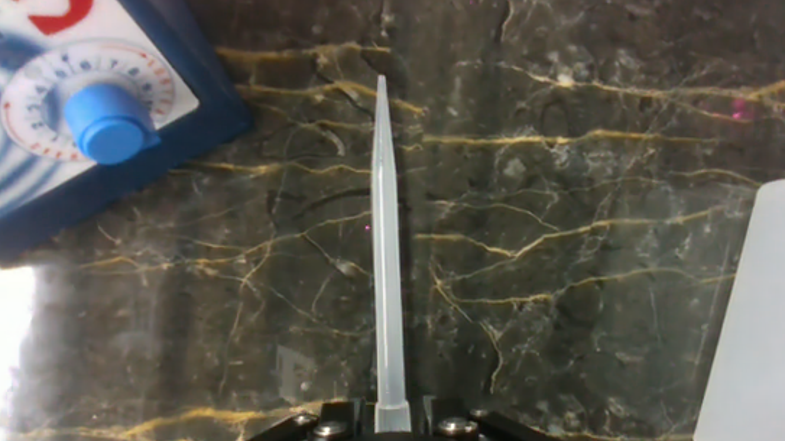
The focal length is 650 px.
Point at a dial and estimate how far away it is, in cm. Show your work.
Location: (113, 123)
Edges: (90, 86), (127, 157)
Apparent span = sqrt((127 - 90)^2 + (157 - 86)^2) = 80 px
Real span ≈ 2.3 cm
Depth = focal length * real span / apparent span = 650 * 2.3 / 80 = 18.7 cm
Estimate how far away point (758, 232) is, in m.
0.271
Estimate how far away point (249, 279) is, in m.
0.270
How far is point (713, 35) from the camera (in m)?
0.282
